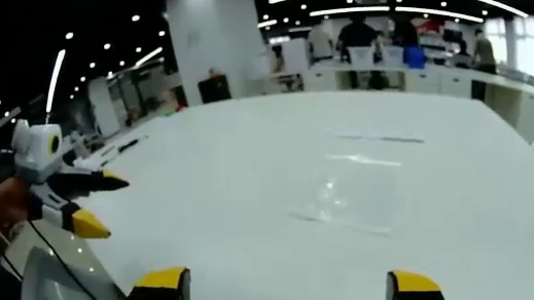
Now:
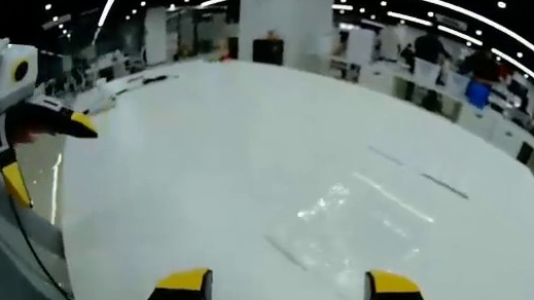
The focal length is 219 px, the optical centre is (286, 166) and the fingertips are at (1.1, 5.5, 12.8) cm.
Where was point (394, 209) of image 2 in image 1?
[373, 169]
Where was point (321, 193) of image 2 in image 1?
[310, 178]
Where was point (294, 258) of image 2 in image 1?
[313, 221]
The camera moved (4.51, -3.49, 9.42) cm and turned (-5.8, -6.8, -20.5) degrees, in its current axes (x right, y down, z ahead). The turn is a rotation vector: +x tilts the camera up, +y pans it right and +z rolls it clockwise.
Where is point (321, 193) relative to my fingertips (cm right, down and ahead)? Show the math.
In image 1: (310, 178)
Lens distortion: small
With the camera's turn undone = (310, 178) rotated by (5.8, 6.8, 20.5) degrees = (334, 169)
Parallax in y = 169 - 193 = -24 px
Pixels from centre = 169 - 166 = 3 px
Depth = (focal length * move down - pixels from centre * move ahead) / parallax = (219 * (-3.49) - 3 * 9.42) / (-24) = (-764.31 - 28.26) / (-24) = -792.57 / (-24) = 33.0 cm
Right of the camera ~ 5.4 cm
Down from the camera ~ 4.2 cm
From the fingertips = (right, down, depth) - fingertips = (5.4, 4.2, 33.0) - (1.1, 5.5, 12.8) = (4.3, -1.3, 20.2) cm
Would the fingertips close on that exact spot? no
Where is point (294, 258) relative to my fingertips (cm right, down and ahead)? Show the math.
In image 1: (313, 221)
Lens distortion: too large to triangulate
Depth by eye ~ 23.2 cm
Right of the camera ~ 1.0 cm
Down from the camera ~ 10.4 cm
From the fingertips = (right, down, depth) - fingertips = (1.0, 10.4, 23.2) - (1.1, 5.5, 12.8) = (-0.1, 4.9, 10.4) cm
Would the fingertips close on that exact spot? no
